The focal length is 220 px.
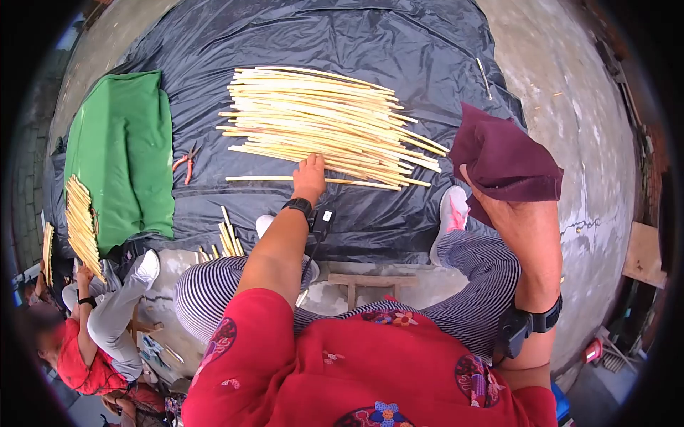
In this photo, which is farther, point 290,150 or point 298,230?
point 290,150

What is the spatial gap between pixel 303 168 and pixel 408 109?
0.366 metres

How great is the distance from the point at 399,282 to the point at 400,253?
9.8 centimetres

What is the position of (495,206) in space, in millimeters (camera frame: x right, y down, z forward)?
(126, -13, 148)

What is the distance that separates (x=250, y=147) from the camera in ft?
1.940

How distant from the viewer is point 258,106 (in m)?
0.552

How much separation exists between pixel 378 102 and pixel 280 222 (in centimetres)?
44.4

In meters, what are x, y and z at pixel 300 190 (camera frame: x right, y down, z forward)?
(-0.090, -0.069, 0.473)

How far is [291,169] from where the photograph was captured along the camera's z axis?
0.627 meters

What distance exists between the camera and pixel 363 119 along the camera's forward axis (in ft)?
1.841

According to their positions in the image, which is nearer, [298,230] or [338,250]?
[298,230]

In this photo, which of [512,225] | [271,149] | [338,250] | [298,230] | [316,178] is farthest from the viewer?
[338,250]

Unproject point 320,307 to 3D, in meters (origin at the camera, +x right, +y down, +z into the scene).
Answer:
(-0.072, 0.298, 0.720)

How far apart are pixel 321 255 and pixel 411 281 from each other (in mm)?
312

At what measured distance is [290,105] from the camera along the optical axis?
1.792ft

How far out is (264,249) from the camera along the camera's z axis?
294 millimetres

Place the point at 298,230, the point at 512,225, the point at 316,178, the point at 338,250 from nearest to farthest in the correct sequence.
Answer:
the point at 512,225
the point at 298,230
the point at 316,178
the point at 338,250

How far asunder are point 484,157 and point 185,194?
84.5 centimetres

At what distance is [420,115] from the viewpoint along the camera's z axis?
0.588 m

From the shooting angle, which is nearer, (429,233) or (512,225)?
(512,225)

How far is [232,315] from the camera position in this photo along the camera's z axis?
198mm

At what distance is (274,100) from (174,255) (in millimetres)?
726

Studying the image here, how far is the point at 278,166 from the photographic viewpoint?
625 millimetres
